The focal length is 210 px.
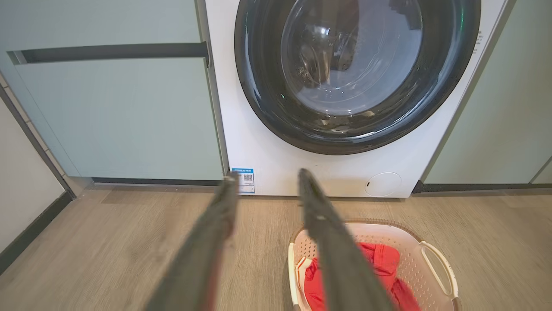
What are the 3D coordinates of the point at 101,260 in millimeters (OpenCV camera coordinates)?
(-489, 314, 572)

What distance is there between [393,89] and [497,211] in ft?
2.172

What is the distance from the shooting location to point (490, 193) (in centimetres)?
78.0

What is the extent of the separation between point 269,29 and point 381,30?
237 millimetres

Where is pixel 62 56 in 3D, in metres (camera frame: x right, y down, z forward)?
(-0.508, -0.222, 0.475)

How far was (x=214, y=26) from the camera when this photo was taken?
1.398ft

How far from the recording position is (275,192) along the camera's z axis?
2.346ft

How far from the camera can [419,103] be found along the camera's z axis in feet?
1.573

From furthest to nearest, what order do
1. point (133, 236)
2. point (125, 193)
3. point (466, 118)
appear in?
point (125, 193) > point (133, 236) > point (466, 118)

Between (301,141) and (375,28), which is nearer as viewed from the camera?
(375,28)

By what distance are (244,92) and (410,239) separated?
50.2 centimetres

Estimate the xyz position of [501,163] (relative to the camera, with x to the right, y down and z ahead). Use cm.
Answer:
(73.9, 4.8, 65.4)

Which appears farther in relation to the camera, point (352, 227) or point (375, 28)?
point (352, 227)

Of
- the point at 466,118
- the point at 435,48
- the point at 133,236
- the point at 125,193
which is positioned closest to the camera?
the point at 435,48

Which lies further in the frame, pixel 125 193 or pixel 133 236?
pixel 125 193

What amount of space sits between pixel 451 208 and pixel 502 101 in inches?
15.17

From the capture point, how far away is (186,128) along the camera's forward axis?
586 millimetres

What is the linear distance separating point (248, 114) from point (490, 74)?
605 millimetres

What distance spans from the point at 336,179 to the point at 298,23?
17.90 inches

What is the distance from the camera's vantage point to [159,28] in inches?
17.20

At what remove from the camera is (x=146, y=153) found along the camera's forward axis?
64.7 cm

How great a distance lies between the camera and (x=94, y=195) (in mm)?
778

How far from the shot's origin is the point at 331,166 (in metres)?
0.638
